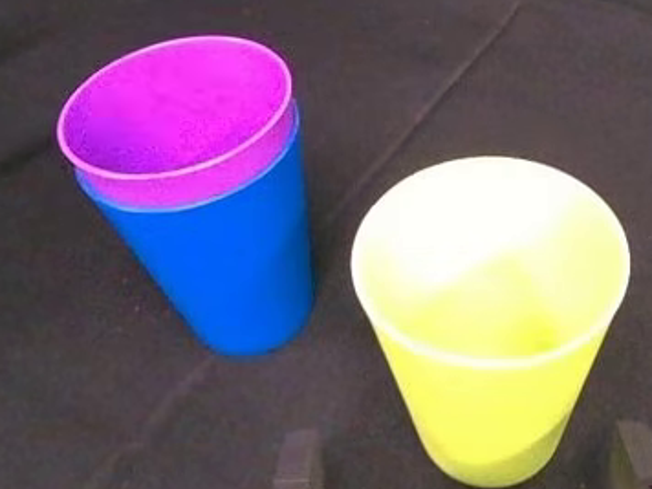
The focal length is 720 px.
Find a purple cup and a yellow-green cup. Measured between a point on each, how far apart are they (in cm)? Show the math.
Purple cup: pixel (187, 118), depth ≈ 23.0 cm
Yellow-green cup: pixel (489, 259), depth ≈ 20.8 cm
Offset in the image plane ≈ 10.4 cm
Depth offset = 23.0 - 20.8 = 2.2 cm
Total distance = √(offset in the image plane² + depth offset²) = √(10.4² + 2.2²) = 10.6 cm
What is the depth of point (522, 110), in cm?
33.3
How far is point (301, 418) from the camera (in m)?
0.23
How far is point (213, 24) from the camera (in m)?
0.41
